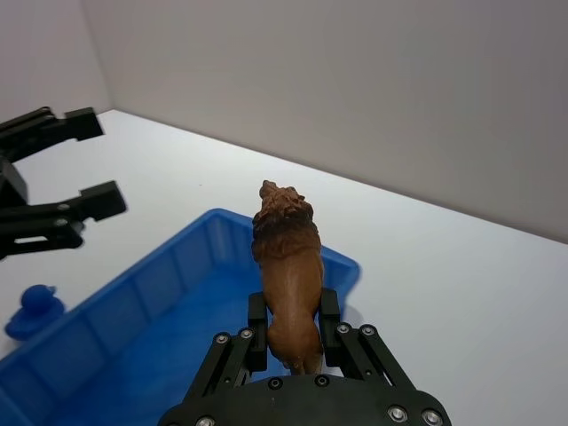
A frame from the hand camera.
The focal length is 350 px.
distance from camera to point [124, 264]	0.423 meters
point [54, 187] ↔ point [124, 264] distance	0.258 meters
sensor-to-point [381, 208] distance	0.493 meters
